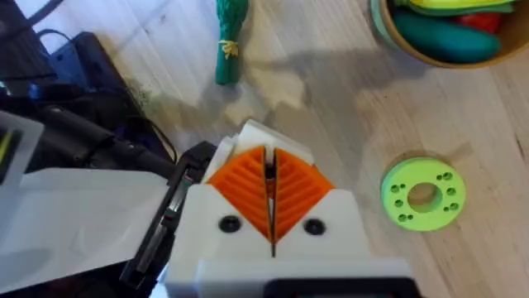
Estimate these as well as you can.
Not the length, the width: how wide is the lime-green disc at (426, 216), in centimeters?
9.0 cm
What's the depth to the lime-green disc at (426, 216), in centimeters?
35.2 cm
